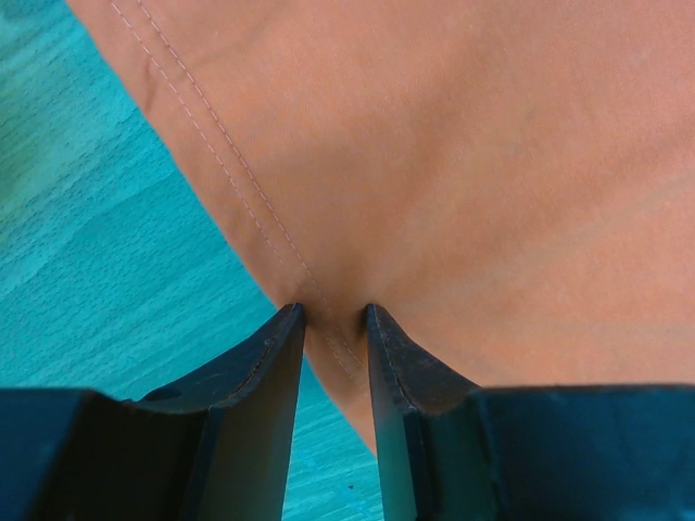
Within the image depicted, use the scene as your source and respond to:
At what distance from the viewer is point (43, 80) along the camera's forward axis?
12.6 cm

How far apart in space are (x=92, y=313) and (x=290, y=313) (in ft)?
0.287

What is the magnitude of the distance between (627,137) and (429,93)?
0.184ft

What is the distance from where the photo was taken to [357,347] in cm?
15.9

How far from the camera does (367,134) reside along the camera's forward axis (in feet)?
0.413

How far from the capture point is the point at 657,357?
0.146 metres

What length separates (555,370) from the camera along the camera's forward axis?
154mm

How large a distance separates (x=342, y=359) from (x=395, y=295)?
0.114 feet

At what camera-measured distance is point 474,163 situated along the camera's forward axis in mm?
126

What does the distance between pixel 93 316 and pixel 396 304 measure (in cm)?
11.8

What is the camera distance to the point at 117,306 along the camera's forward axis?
0.528ft

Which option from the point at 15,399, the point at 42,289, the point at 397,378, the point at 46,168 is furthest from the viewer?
the point at 42,289

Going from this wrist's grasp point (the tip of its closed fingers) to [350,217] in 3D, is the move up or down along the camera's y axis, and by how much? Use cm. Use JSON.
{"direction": "up", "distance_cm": 3.2}

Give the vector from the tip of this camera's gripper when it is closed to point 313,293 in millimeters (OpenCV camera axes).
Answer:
(-7, -7, 1)

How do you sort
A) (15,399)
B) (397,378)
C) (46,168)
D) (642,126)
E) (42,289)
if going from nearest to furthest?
(15,399), (397,378), (642,126), (46,168), (42,289)

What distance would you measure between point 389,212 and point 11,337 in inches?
6.47

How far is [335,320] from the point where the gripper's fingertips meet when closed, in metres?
0.006

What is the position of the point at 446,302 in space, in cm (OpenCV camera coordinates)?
(3.3, 1.2, 14.6)

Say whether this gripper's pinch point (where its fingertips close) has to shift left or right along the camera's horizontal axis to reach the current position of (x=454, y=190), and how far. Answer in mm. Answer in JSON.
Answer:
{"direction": "right", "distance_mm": 38}

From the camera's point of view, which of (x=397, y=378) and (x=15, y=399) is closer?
(x=15, y=399)

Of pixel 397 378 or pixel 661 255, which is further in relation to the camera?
pixel 661 255

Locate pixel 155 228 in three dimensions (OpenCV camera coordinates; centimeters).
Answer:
(-6.7, -1.3, 14.5)

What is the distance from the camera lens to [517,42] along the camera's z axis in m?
0.111

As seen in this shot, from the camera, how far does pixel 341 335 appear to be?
0.516 ft

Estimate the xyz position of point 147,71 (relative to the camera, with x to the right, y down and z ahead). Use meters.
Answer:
(-0.059, -0.057, 0.122)

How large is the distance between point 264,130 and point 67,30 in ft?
0.201

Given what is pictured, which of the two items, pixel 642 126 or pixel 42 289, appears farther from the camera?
pixel 42 289
